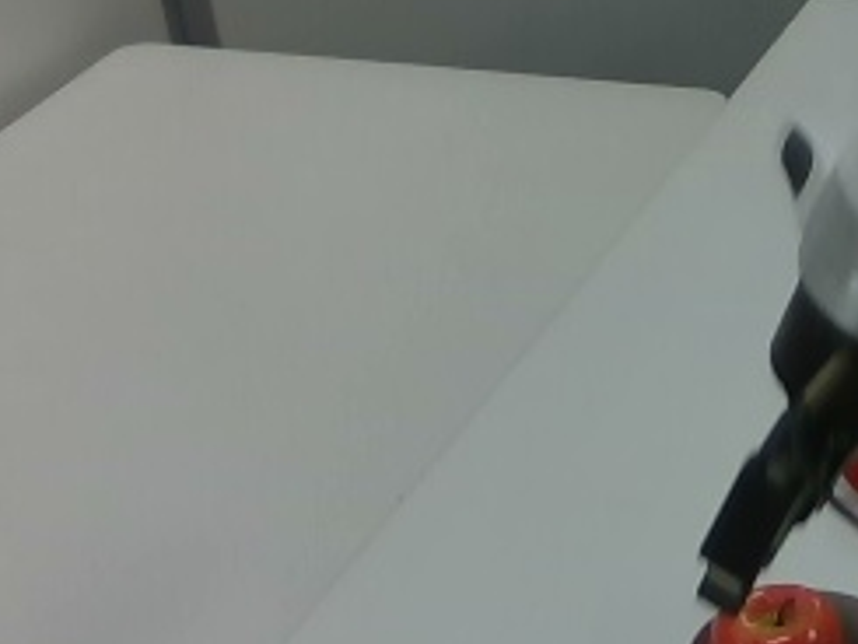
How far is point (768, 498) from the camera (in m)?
0.879
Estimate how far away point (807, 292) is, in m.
0.870
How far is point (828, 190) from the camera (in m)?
0.837
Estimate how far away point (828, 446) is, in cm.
89.5
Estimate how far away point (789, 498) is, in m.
0.875
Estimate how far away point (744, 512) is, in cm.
89.0
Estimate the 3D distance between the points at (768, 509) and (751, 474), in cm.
1.8
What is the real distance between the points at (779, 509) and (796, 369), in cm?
5.8
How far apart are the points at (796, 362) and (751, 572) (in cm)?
9.1
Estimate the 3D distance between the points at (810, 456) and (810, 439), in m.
0.008
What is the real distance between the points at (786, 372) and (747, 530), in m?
0.067
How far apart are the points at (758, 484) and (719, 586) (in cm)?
7.4
